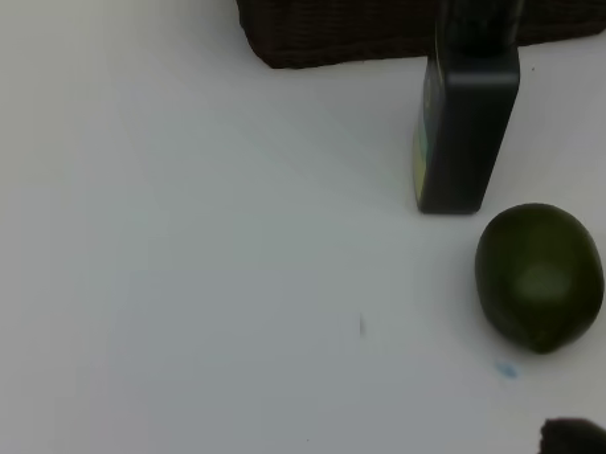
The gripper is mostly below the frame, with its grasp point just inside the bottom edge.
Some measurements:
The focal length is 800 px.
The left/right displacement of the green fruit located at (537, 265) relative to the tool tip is 13.5 centimeters to the right.
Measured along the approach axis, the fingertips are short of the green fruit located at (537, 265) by 23.7 centimeters.
